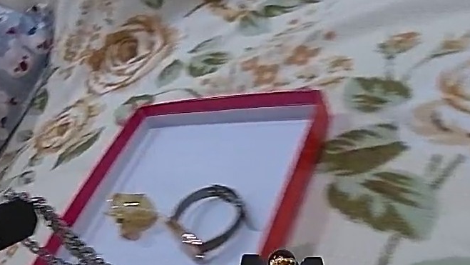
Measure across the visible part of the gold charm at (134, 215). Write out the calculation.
Actual size ≈ 3.8 cm
Endpoints: (120, 193), (144, 231)
Size in the image = √((144 - 120)² + (231 - 193)²) = 45 px
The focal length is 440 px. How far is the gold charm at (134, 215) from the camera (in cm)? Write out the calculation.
Depth = focal length × actual size / size in the image = 440 × 3.8 / 45 = 37.2 cm
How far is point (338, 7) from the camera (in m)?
0.466
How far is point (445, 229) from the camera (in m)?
0.245
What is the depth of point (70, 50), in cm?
68.9
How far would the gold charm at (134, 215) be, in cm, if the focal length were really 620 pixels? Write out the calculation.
Depth = focal length × actual size / size in the image = 620 × 3.8 / 45 = 52.4 cm
